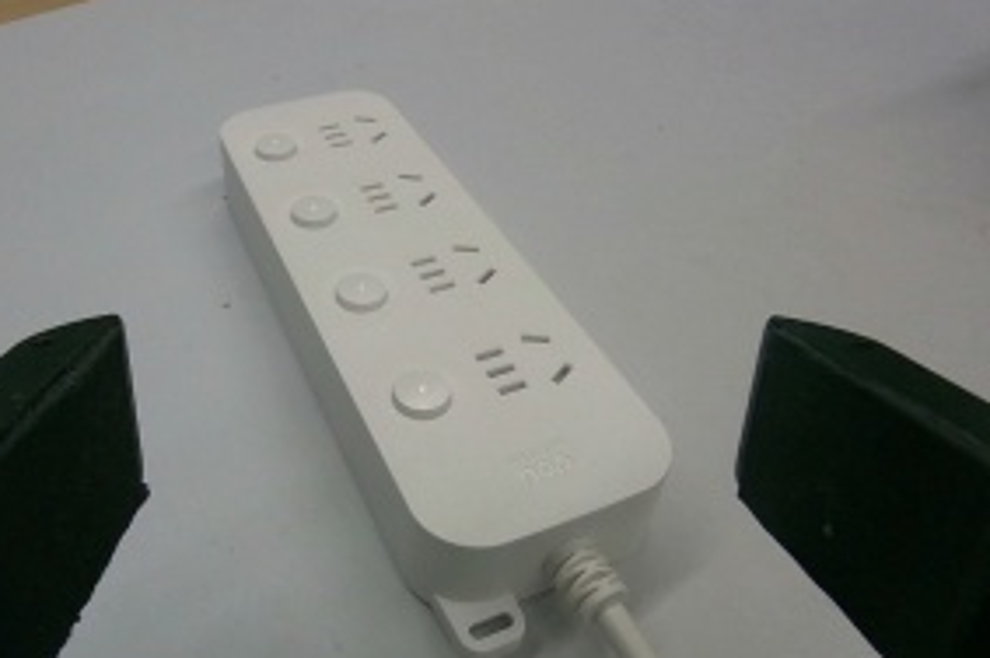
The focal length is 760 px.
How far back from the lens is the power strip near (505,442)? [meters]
0.183 meters
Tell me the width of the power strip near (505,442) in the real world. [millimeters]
74 millimeters
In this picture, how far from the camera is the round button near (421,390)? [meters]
0.192 meters
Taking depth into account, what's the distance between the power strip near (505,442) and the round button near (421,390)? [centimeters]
2.5 centimeters
